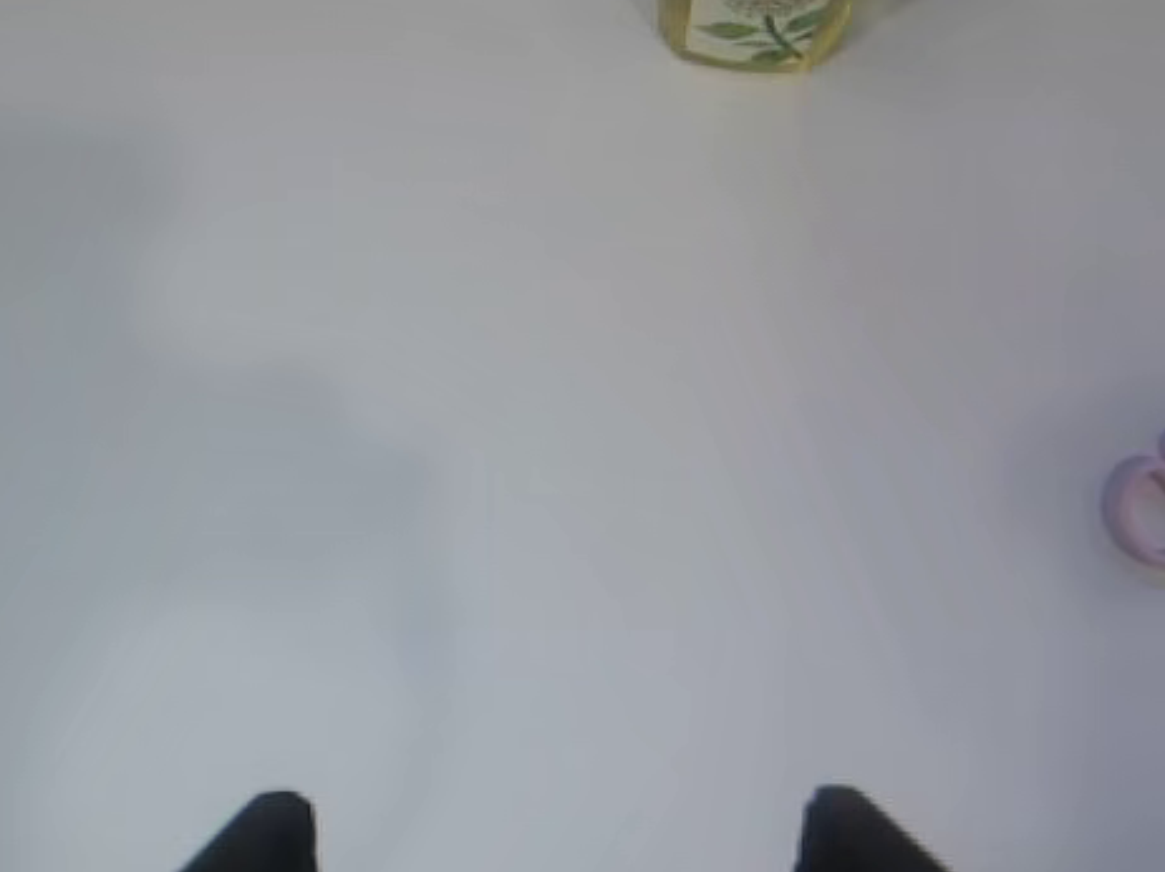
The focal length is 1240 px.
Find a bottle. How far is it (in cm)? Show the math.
Position in the image: (762, 28)
Opposite edges: (661, 28), (843, 28)
Apparent size = 843 - 661 = 182 px
True size ≈ 5.6 cm
Depth = focal length × true size / apparent size = 1240 × 5.6 / 182 = 38.2 cm
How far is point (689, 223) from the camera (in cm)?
40.0
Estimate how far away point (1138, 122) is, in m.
0.397
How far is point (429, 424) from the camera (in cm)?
39.6
